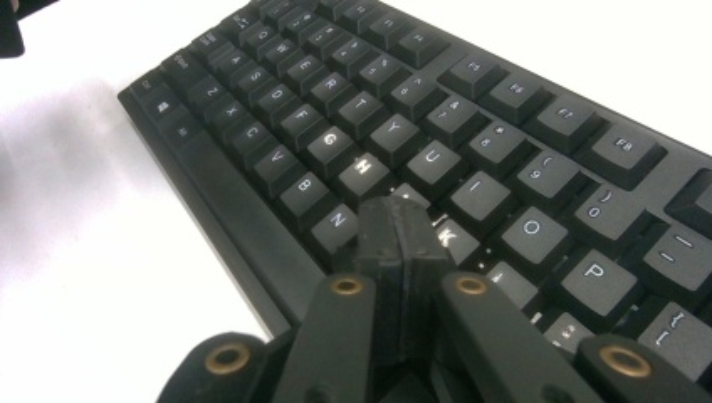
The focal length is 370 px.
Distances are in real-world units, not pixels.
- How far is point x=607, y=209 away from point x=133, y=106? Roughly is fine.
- About 201 millimeters.
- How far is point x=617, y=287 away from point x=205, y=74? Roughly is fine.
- About 179 millimeters.
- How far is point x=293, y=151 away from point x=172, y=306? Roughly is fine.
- About 73 millimeters.
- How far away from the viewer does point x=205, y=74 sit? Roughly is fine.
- About 173 millimeters.
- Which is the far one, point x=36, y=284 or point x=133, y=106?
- Point x=133, y=106.
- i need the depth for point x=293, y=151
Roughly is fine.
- About 142 millimeters.
